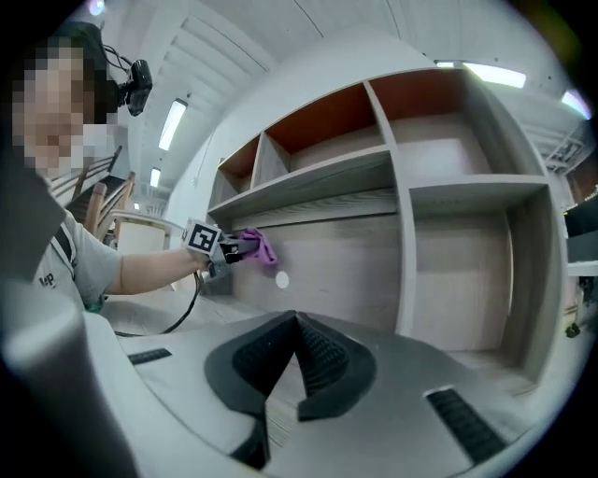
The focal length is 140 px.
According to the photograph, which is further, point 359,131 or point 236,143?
point 236,143

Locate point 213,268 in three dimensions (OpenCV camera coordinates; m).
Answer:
(-0.214, 0.077, 0.314)

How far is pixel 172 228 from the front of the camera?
73.0 centimetres

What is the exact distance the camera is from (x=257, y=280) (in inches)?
18.02

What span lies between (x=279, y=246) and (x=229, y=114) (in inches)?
67.11

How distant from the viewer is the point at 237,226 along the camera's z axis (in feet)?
1.816

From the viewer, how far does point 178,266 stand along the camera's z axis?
0.906 feet

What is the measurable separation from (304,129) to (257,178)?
0.669 feet

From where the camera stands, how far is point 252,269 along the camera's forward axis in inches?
18.88

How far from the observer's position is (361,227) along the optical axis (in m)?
0.295

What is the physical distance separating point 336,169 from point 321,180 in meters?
0.044

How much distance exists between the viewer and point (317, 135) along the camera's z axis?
371mm

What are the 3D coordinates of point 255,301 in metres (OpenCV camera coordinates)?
(-0.152, 0.218, 0.447)

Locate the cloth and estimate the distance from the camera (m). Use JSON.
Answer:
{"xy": [265, 249], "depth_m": 0.389}

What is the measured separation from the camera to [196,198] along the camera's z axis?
3.591ft

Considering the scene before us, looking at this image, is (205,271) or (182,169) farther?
(182,169)

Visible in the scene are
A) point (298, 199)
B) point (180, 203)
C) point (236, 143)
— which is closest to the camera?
point (298, 199)

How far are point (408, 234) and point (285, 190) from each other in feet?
0.845
